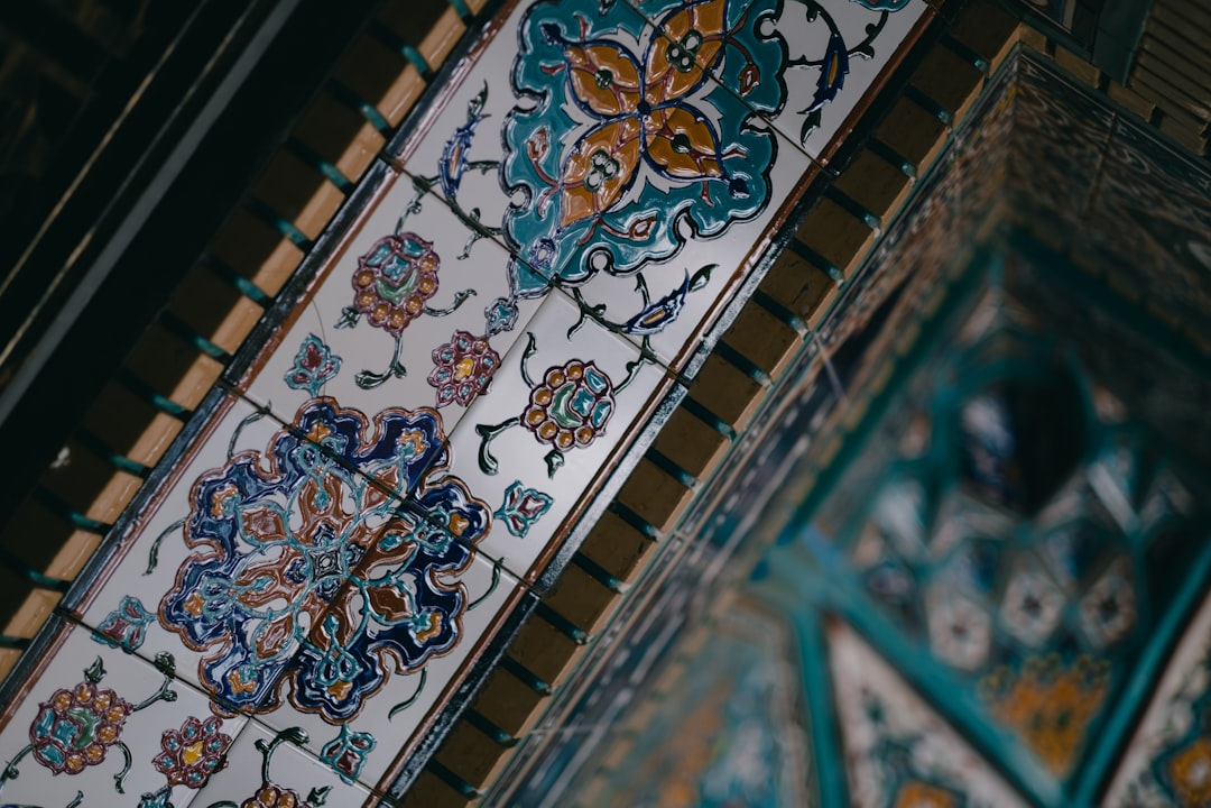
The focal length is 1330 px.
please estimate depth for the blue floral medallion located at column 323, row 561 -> Approx. 95.5 cm
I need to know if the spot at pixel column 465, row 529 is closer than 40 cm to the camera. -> No
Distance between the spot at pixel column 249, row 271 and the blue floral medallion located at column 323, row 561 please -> Approx. 21.7 cm
